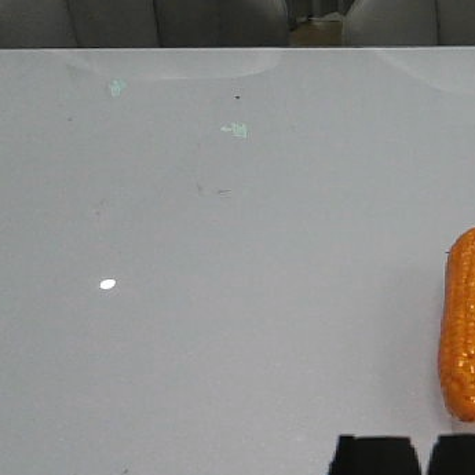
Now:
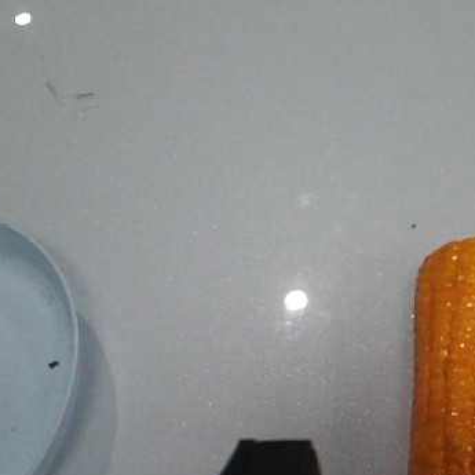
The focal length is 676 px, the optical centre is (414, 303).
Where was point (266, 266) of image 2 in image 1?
[341, 271]
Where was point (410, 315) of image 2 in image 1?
[444, 295]
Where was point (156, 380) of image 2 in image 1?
[258, 328]
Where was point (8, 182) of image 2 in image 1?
[165, 232]
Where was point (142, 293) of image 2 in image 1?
[252, 285]
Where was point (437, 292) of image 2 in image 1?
[462, 248]
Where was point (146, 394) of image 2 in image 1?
[251, 334]
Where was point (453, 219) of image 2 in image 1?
out of view
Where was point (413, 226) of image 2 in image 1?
[448, 251]
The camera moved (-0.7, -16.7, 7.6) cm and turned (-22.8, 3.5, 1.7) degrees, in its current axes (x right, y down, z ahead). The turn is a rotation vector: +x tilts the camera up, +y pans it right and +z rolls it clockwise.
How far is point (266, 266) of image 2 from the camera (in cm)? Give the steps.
Same point in image 1: (341, 271)
Lens distortion: small
Without the rotation = (341, 271) rotated by (22.8, -3.5, -1.7) degrees = (283, -18)
Shift in y = -18 - 266 = -284 px
Pixels from centre = -18 - 303 = -321 px
Depth = (focal length · move down - pixels from centre · move ahead) / shift = (676 · (-16.7) - (-321) · 7.6) / (-284) = (-11289.2 - (-2439.6)) / (-284) = -8849.6 / (-284) = 31.2 cm
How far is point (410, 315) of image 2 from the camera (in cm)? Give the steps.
Same point in image 1: (444, 295)
Lens distortion: small
Without the rotation = (444, 295) rotated by (22.8, -3.5, -1.7) degrees = (398, 9)
Shift in y = 9 - 315 = -306 px
Pixels from centre = 9 - 303 = -294 px
Depth = (focal length · move down - pixels from centre · move ahead) / shift = (676 · (-16.7) - (-294) · 7.6) / (-306) = (-11289.2 - (-2234.4)) / (-306) = -9054.8 / (-306) = 29.6 cm
